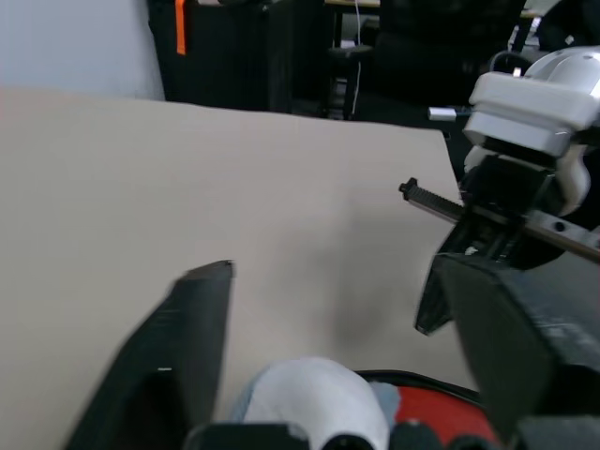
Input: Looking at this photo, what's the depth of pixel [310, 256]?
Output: The depth of pixel [310, 256] is 12.3 inches.
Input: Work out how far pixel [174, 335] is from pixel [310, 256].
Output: Straight-line distance, pixel [174, 335] to pixel [310, 256]: 9.7 inches.
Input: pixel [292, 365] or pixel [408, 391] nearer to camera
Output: Of pixel [292, 365] and pixel [408, 391], the one in front from the camera's view is pixel [292, 365].
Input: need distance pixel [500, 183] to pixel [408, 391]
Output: As the crow flies, pixel [500, 183] to pixel [408, 391] is 5.1 inches.
